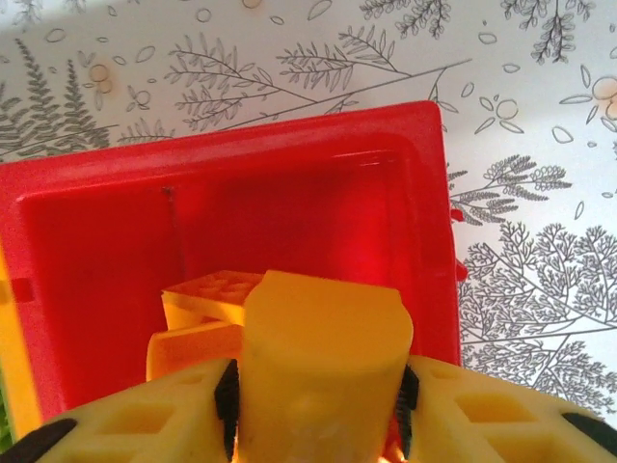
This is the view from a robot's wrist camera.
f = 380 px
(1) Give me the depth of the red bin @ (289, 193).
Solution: 7 inches.
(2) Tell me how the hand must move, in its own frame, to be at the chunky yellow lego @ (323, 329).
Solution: Right 0 inches, then up 1 inch, then back 0 inches.
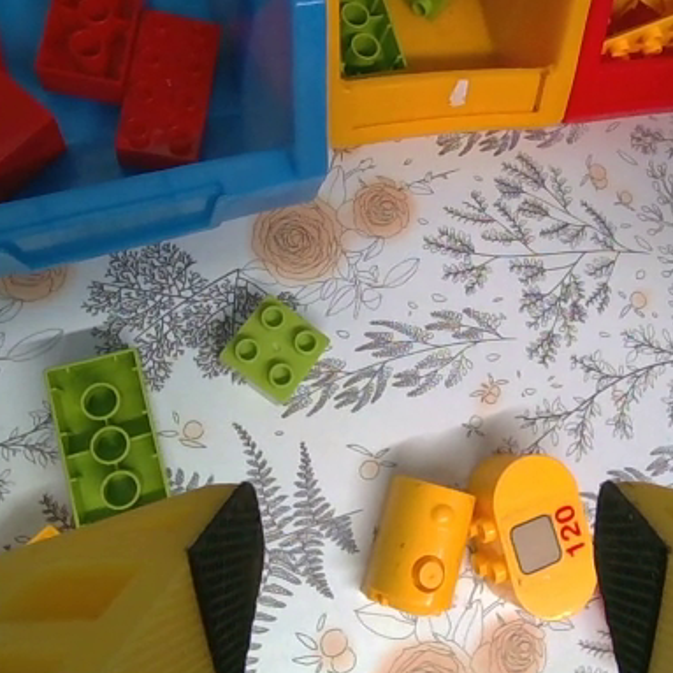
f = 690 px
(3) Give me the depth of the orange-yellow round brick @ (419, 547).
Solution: 10 inches.
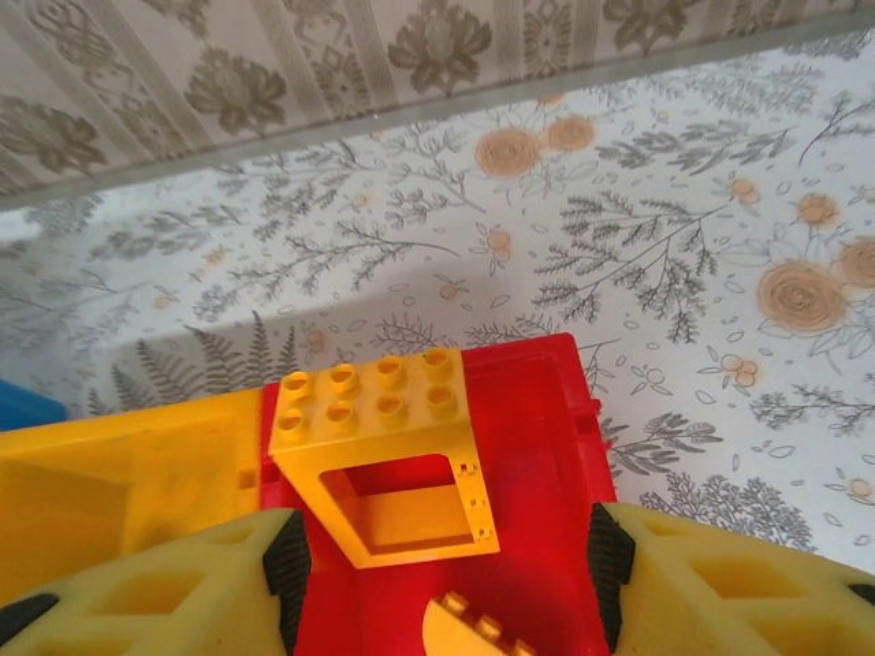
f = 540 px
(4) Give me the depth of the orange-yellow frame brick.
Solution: 7 inches.
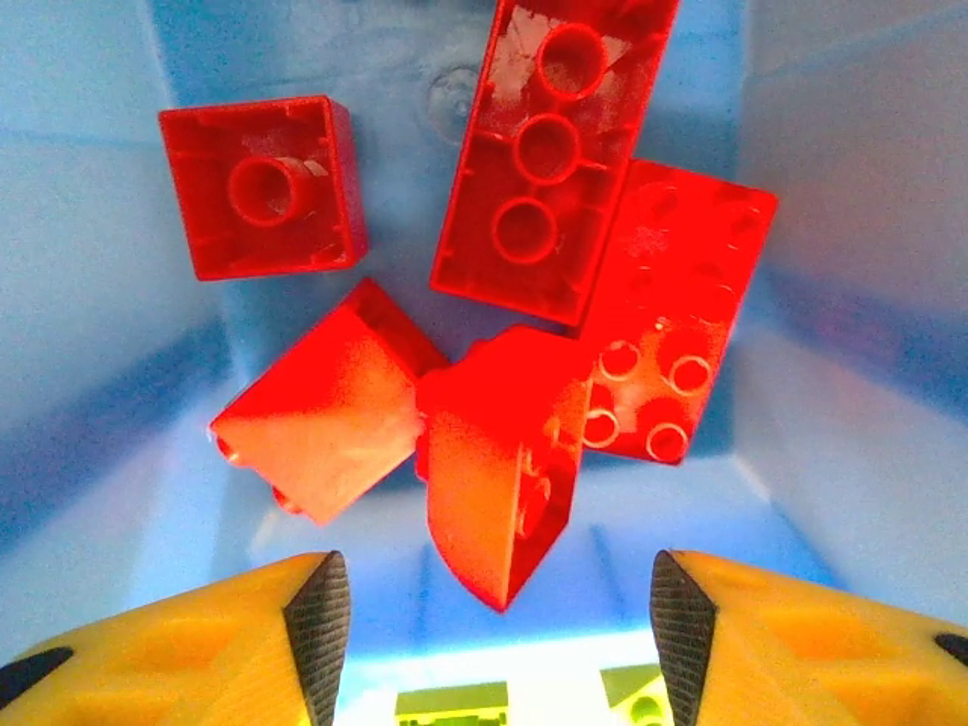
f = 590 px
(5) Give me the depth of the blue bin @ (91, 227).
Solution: 4 inches.
